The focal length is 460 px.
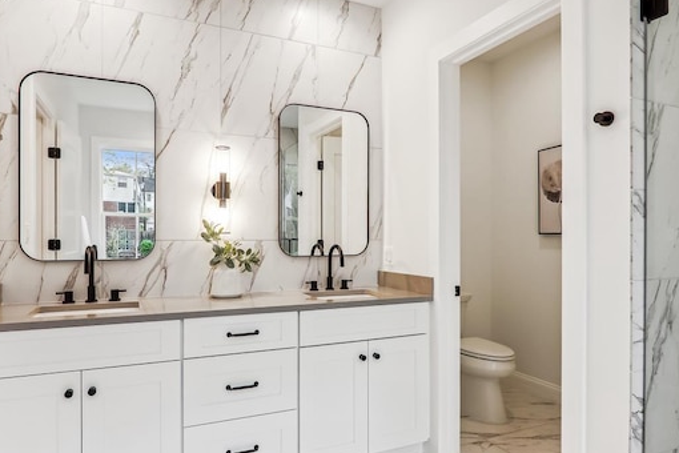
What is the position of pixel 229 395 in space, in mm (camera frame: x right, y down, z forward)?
(-487, 745, 1970)

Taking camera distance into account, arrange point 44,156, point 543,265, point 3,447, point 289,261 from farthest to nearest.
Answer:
point 543,265
point 289,261
point 44,156
point 3,447

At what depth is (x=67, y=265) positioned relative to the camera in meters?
2.21

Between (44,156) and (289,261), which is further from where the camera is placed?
(289,261)

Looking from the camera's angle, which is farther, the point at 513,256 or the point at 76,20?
the point at 513,256

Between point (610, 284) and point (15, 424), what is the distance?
221 centimetres

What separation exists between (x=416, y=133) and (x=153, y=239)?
158 cm

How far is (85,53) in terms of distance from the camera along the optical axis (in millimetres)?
2290

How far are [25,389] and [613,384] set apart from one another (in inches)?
83.7

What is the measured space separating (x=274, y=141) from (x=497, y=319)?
2363mm

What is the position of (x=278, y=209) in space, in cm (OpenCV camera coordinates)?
(-36, -10, 272)

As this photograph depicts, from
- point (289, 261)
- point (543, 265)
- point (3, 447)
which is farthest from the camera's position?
point (543, 265)

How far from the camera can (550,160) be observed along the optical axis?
11.0 ft

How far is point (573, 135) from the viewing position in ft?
5.84

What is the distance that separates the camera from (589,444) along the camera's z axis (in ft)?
5.59

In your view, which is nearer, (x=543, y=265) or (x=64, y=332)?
(x=64, y=332)

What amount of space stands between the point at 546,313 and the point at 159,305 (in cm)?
269

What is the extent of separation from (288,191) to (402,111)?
0.85 m

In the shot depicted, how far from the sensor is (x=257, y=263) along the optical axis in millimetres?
2498

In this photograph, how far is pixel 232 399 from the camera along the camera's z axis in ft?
6.48

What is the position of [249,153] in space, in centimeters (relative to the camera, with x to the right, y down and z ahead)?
(-53, -42, 266)

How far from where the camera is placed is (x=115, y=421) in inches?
69.1

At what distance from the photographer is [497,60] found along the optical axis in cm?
385
